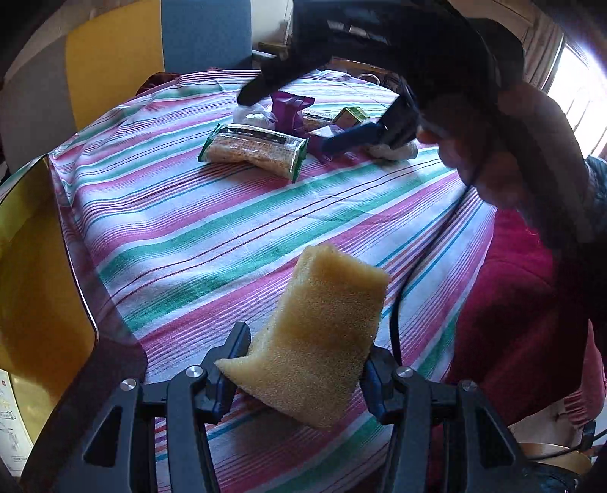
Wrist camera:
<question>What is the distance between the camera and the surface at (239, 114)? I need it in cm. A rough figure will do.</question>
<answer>24 cm from the camera.</answer>
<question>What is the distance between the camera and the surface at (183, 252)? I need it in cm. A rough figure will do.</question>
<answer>16 cm from the camera.</answer>
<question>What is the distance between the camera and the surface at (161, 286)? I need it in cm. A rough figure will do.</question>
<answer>14 cm from the camera.</answer>
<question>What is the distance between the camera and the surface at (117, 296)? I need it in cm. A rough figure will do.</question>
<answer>13 cm from the camera.</answer>
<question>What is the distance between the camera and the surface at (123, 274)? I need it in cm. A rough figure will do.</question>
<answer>14 cm from the camera.</answer>
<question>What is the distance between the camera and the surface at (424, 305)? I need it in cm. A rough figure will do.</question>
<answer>18 cm from the camera.</answer>
